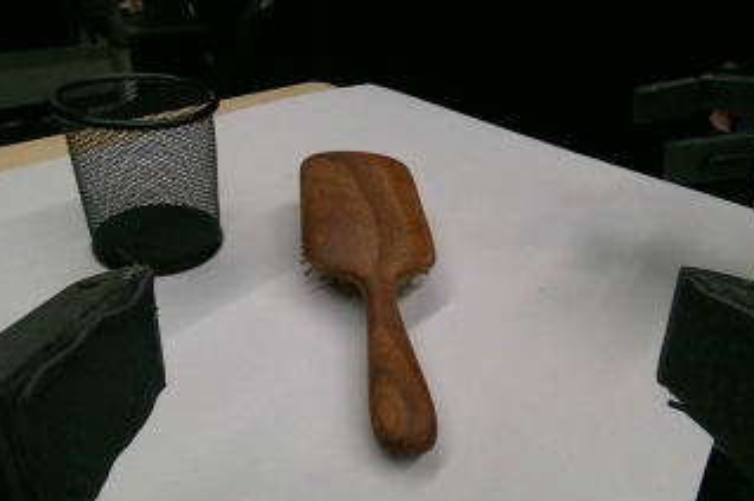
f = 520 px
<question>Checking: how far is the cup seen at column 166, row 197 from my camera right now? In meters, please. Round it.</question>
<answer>0.29 meters.</answer>
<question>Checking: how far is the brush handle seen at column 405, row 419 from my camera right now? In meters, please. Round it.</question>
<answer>0.22 meters.</answer>
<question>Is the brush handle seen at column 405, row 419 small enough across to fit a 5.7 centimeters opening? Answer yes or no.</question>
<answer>Yes.</answer>
